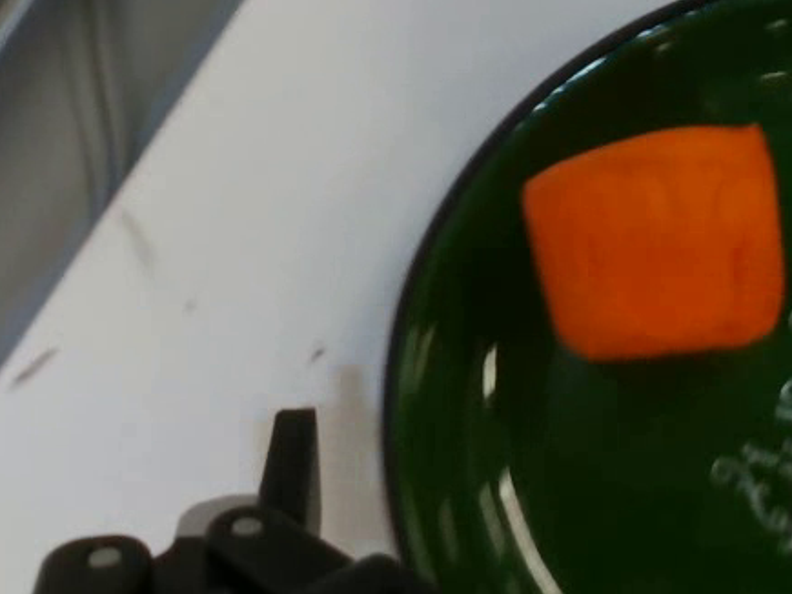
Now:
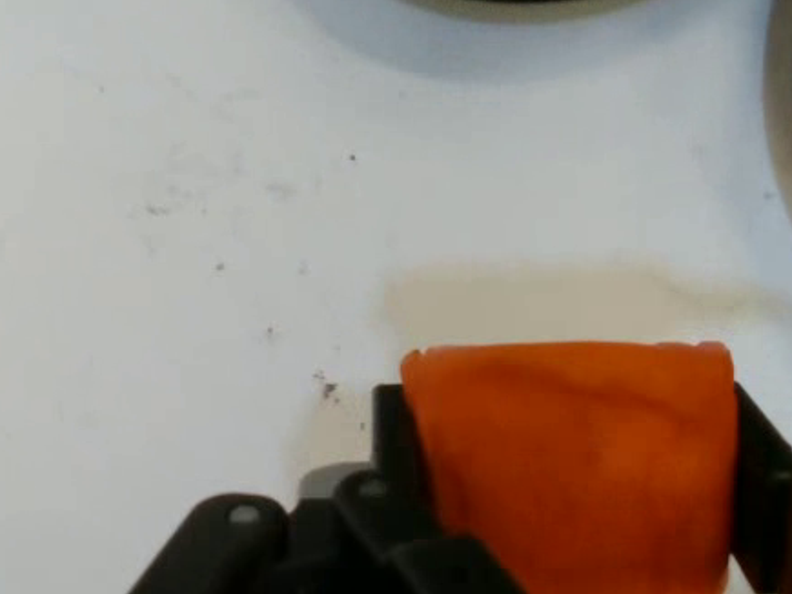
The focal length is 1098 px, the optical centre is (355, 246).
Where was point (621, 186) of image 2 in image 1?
out of view
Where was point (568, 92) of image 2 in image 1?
out of view
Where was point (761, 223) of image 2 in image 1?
out of view
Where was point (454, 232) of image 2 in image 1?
out of view
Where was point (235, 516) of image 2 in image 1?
on the gripper
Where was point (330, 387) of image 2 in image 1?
out of view
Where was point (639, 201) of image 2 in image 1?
out of view
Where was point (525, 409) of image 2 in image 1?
out of view
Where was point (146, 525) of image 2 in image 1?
out of view
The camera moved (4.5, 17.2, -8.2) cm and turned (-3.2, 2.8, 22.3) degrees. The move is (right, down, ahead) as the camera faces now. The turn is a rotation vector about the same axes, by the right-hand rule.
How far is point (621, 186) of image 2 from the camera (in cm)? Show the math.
Match in image 1: out of view, so can't triangulate
Depth ≈ 36.5 cm
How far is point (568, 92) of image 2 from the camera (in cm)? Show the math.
Match in image 1: out of view, so can't triangulate
Depth ≈ 37.2 cm
